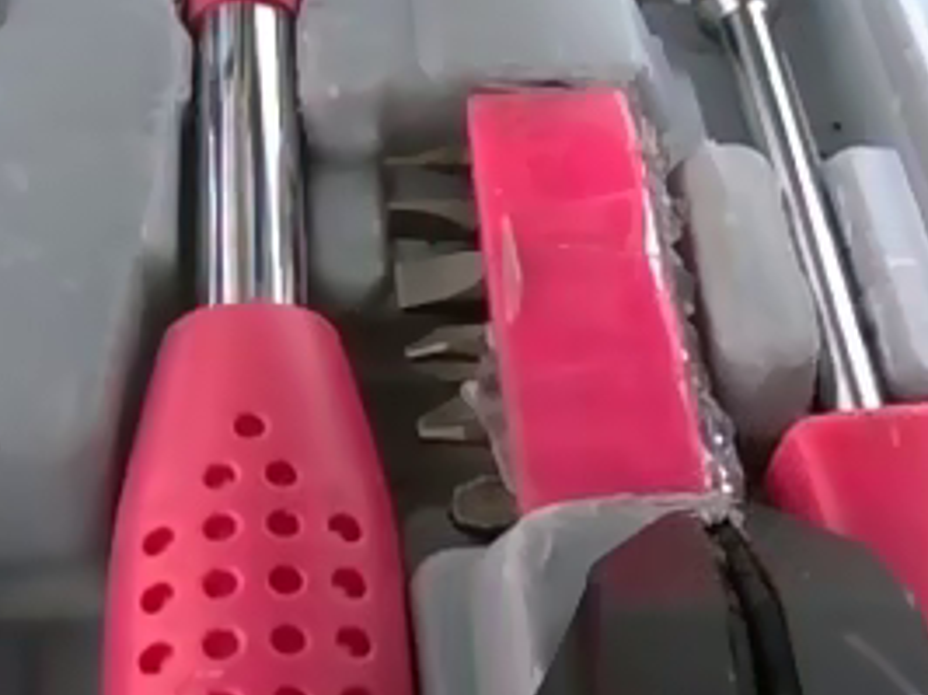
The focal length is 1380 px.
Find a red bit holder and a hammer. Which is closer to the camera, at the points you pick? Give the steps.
Red bit holder: at (570, 326), depth ≈ 11.5 cm
Hammer: at (245, 630), depth ≈ 9.4 cm
Comparison: 9.4 < 11.5
Closer: hammer
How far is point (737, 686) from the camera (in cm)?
7.3
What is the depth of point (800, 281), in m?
0.13
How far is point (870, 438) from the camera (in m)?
0.11
